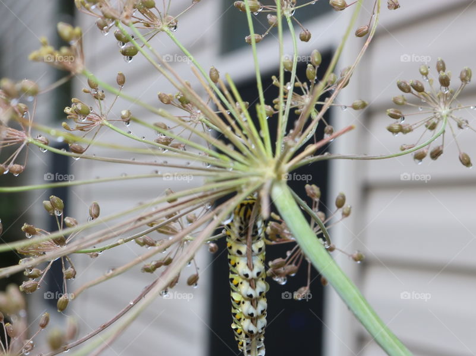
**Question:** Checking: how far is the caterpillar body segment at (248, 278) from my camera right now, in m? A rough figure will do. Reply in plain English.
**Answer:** Along the camera's viewing axis, the caterpillar body segment at (248, 278) is 0.17 m out.

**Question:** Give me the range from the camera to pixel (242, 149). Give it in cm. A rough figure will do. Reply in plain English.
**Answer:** Relative to the camera, pixel (242, 149) sits at a depth of 17 cm.

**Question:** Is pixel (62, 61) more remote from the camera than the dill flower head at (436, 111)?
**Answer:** Nope.

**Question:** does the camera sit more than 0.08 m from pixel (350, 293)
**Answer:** Yep.

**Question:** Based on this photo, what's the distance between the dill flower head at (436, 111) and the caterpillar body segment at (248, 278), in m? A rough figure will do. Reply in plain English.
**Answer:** The dill flower head at (436, 111) and the caterpillar body segment at (248, 278) sit about 0.06 m from each other.

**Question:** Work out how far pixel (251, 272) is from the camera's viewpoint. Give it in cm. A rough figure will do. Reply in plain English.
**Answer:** Pixel (251, 272) has a depth from the camera of 17 cm.

